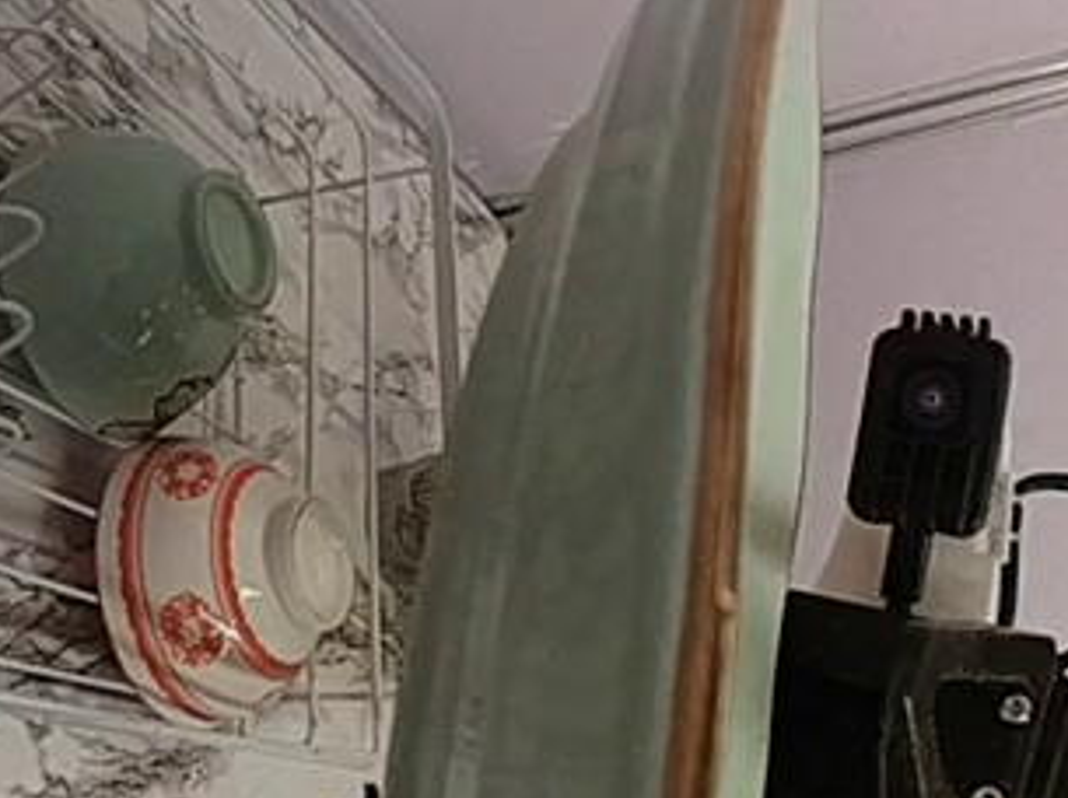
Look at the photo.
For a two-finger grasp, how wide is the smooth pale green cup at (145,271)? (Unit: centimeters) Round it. I'd say 10 centimeters.
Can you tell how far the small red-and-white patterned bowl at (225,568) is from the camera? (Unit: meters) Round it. That's 0.38 meters.
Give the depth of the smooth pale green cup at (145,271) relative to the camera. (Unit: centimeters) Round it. 39 centimeters or so.
